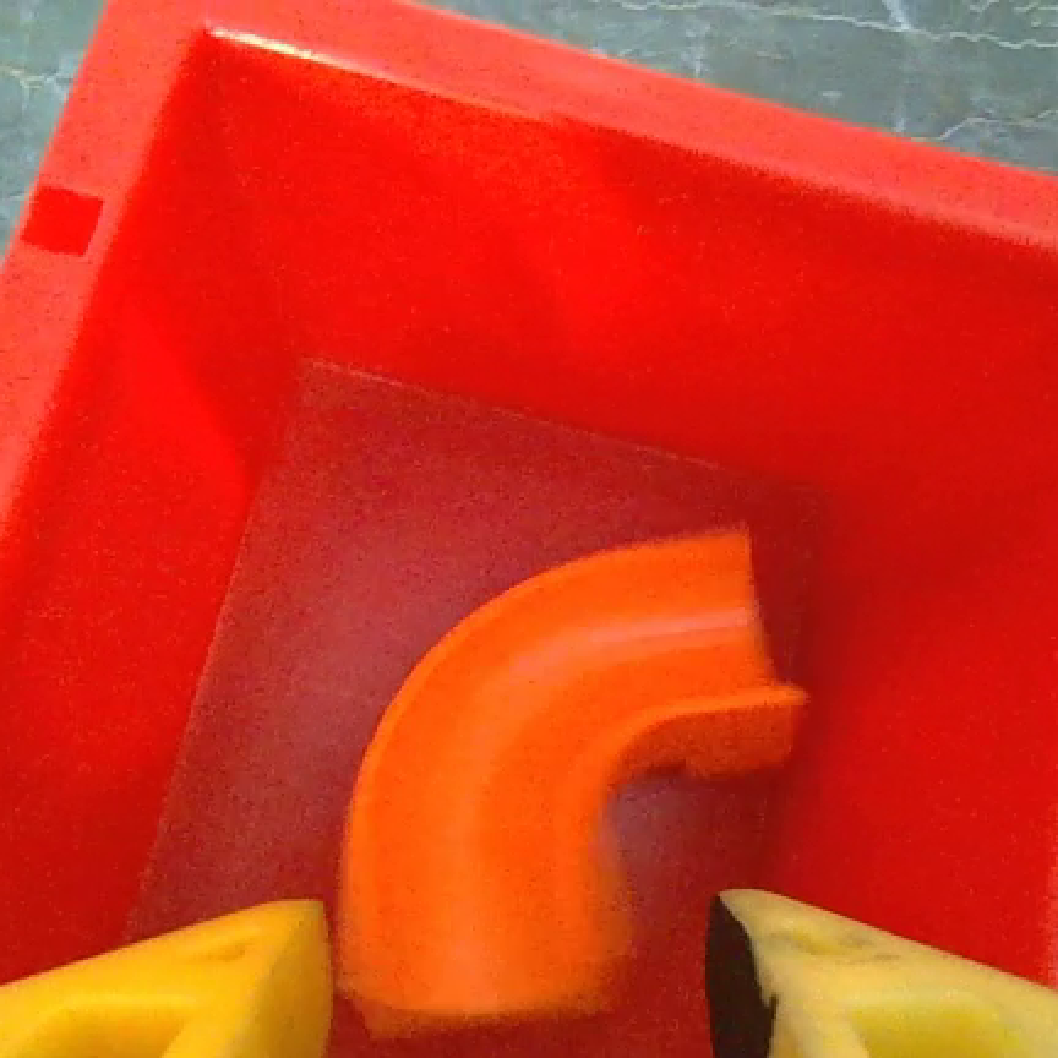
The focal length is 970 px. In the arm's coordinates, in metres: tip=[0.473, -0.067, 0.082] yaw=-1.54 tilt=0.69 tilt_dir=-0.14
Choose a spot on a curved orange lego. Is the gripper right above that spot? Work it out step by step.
Curved orange lego: at (442, 858)
Spot straight below the gripper: (463, 892)
Offset right in the image ≈ -0.006 m
Offset up in the image ≈ 0.007 m
Image right, in the arm's axes = (cos(yaw), sin(yaw)) = (cos(-1.54), sin(-1.54)) = (0.031, -1.000)
Image up, in the arm's axes = (-sin(yaw), cos(yaw)) = (1.000, 0.031)
Move = offset right × image right + offset up × image up = -0.006 × (0.031, -1.000) + 0.007 × (1.000, 0.031) = (0.007, 0.006) m
Target = tip + move = (0.473, -0.067) + (0.007, 0.006) = (0.480, -0.061) m
Distance to move = √(0.007² + 0.006²) = 0.009 m
Lined up (within 0.02 m)? 0.009 < 0.02, so yes
